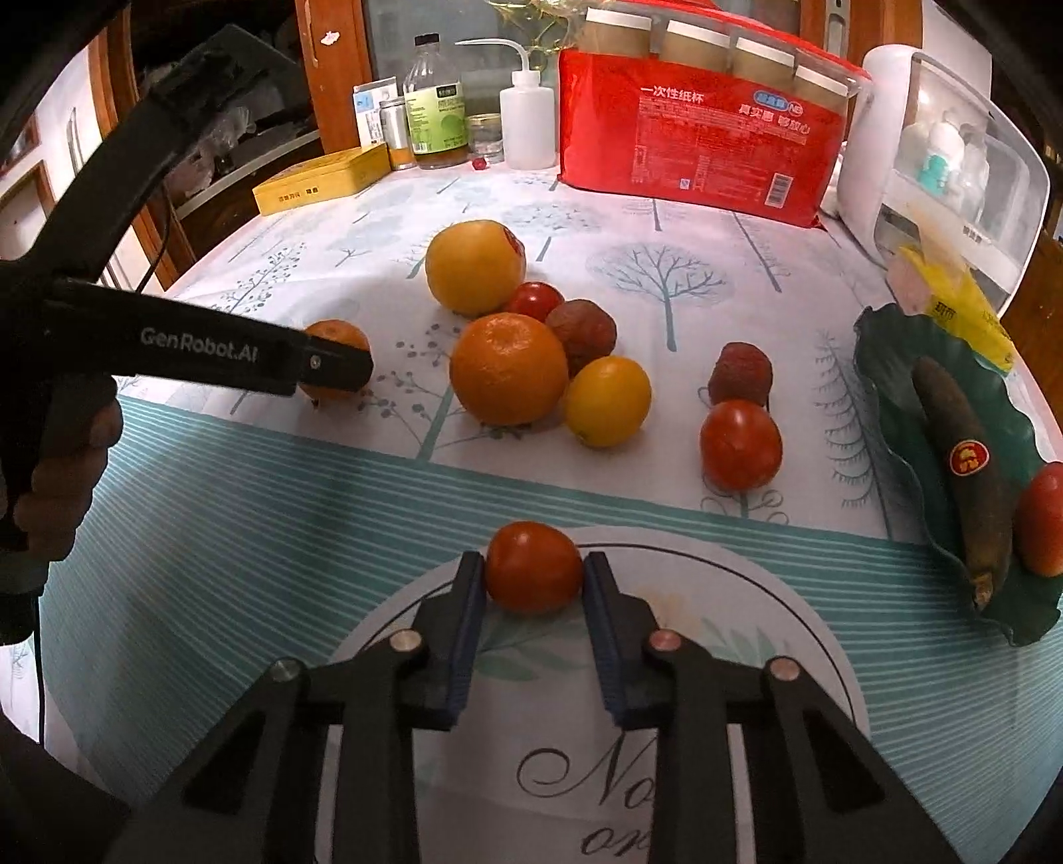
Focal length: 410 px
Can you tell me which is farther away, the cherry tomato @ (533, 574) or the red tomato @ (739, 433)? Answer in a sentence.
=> Comparing how far the cherry tomato @ (533, 574) and the red tomato @ (739, 433) are from the camera, the farther is the red tomato.
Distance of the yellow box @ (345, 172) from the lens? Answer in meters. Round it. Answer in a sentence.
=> In camera coordinates, the yellow box @ (345, 172) has a depth of 0.36 meters.
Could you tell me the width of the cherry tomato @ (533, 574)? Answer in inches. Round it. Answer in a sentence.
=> The cherry tomato @ (533, 574) is roughly 1 inch across.
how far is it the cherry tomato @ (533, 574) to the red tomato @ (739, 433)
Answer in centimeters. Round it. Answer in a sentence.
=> A string stretched from the cherry tomato @ (533, 574) to the red tomato @ (739, 433) would measure 9 centimeters.
